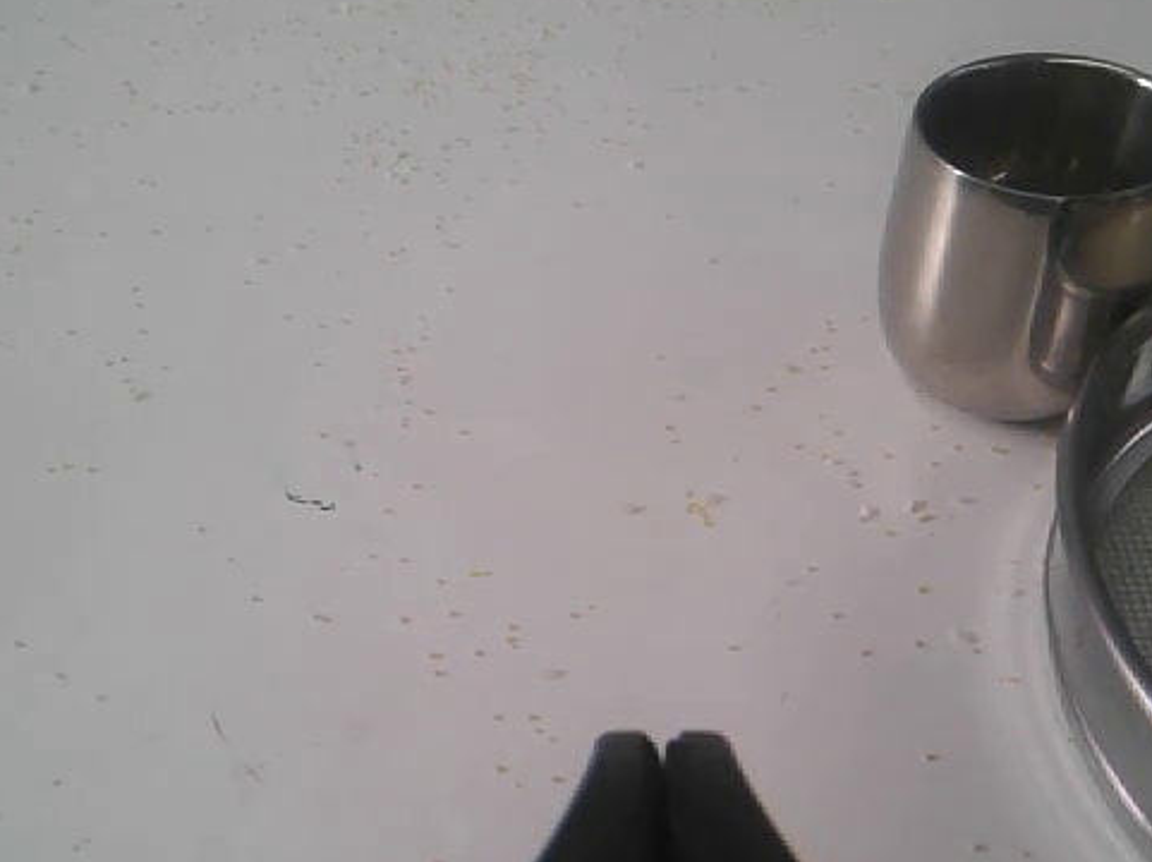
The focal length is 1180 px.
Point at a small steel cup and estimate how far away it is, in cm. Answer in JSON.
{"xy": [1047, 173], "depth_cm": 32.2}
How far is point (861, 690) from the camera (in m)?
0.274
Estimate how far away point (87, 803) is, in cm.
26.5
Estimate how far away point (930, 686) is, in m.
0.274
